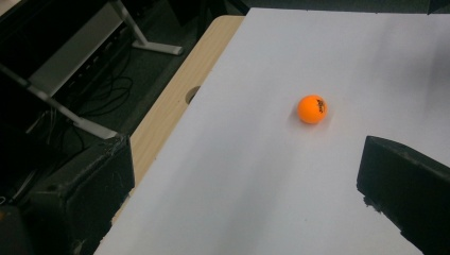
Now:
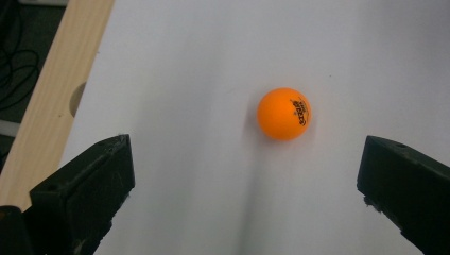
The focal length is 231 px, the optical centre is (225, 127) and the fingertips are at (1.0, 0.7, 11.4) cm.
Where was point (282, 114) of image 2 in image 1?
[310, 105]
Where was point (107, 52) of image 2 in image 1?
[216, 71]
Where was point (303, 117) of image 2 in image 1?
[321, 108]
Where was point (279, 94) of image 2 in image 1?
[310, 97]
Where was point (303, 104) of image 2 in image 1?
[322, 102]
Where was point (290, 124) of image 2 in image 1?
[314, 112]
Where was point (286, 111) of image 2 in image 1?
[312, 104]
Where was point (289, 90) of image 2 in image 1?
[315, 95]
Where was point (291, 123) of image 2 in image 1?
[314, 111]
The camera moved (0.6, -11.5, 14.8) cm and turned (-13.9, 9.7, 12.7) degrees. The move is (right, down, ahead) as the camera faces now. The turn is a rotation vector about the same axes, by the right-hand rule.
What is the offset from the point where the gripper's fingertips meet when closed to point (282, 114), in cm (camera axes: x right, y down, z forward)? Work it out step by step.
Same point in image 1: (310, 105)
Lens distortion: small
With the camera's turn undone = (310, 105) rotated by (13.9, -9.7, -12.7) degrees = (259, 34)
Parallax in y = 34 − 114 = -80 px
Pixels from centre = 34 − 127 = -93 px
Depth = (focal length × move down − pixels from centre × move ahead) / parallax = (231 × (-11.5) − (-93) × 14.8) / (-80) = (-2656.5 − (-1376.4)) / (-80) = -1280.1 / (-80) = 16.0 cm
Right of the camera = (x − centre x) × depth / focal length = (282 − 225) × 16.0 / 231 = 3.9 cm
Down from the camera = (y − centre y) × depth / focal length = (114 − 127) × 16.0 / 231 = -0.9 cm
From the fingertips = (right, down, depth) − fingertips = (3.9, -0.9, 16.0) − (1.0, 0.7, 11.4) = (2.9, -1.6, 4.6) cm
Between the fingers? no
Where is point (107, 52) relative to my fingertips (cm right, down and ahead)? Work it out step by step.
Same point in image 1: (216, 71)
Lens distortion: small
With the camera's turn undone = (216, 71) rotated by (13.9, -9.7, -12.7) degrees = (153, 13)
Parallax in x = 153 − 107 = 46 px
Pixels from centre = 153 − 225 = -72 px
Depth = (focal length × move right − pixels from centre × move ahead) / parallax = (231 × 0.6 − (-72) × 14.8) / 46 = (138.6 − (-1065.6)) / 46 = 1204.2 / 46 = 26.2 cm
Right of the camera = (x − centre x) × depth / focal length = (107 − 225) × 26.2 / 231 = -13.4 cm
Down from the camera = (y − centre y) × depth / focal length = (52 − 127) × 26.2 / 231 = -8.5 cm
From the fingertips = (right, down, depth) − fingertips = (-13.4, -8.5, 26.2) − (1.0, 0.7, 11.4) = (-14.4, -9.2, 14.8) cm
Between the fingers? no
